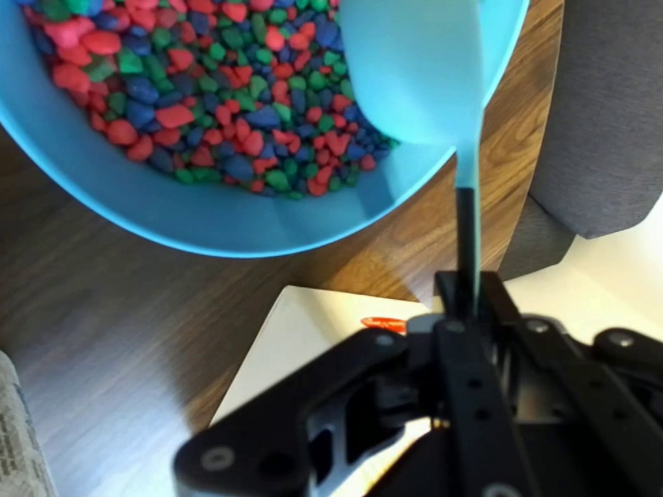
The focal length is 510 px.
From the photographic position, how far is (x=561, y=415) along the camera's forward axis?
0.093 m

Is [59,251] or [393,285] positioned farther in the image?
[393,285]

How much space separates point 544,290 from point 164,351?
4.681ft

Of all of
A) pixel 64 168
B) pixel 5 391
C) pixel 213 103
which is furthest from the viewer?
pixel 5 391

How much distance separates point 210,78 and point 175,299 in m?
0.128

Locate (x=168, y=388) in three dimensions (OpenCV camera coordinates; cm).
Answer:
(-9.4, 8.1, 30.2)

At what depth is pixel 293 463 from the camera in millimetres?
86

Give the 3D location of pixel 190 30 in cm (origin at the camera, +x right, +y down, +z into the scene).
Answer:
(-4.6, -7.2, 17.2)

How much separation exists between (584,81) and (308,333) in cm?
107.2

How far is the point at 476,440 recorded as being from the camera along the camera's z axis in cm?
7.7

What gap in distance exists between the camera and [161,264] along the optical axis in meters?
0.251

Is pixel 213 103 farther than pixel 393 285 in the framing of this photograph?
No

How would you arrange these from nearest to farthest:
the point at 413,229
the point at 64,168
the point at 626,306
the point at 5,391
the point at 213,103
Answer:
1. the point at 64,168
2. the point at 213,103
3. the point at 5,391
4. the point at 413,229
5. the point at 626,306

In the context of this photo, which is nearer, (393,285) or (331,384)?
(331,384)

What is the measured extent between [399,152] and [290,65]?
0.186 ft

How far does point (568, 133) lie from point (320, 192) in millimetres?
1127

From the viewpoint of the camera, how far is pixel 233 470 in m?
0.083

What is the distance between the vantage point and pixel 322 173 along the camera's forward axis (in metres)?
0.205

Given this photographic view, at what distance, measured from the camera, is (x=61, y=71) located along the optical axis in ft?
0.474

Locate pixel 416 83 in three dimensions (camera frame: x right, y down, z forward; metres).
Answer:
(0.024, -0.046, 0.139)

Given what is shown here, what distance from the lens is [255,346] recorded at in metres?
0.313

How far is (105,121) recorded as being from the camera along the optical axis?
160 mm

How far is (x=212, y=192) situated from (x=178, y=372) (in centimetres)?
15.0
